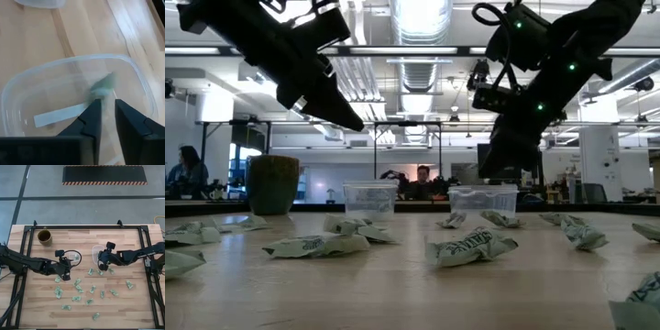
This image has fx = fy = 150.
(1) Along the viewing direction, how far away is the white strip at <59, 115>? Tell me briefly.
Solution: Measured from the camera, the white strip at <59, 115> is 16.0 centimetres away.
(2) is it lined up with the white strip at <59, 115> within 5 centimetres or not
Solution: No
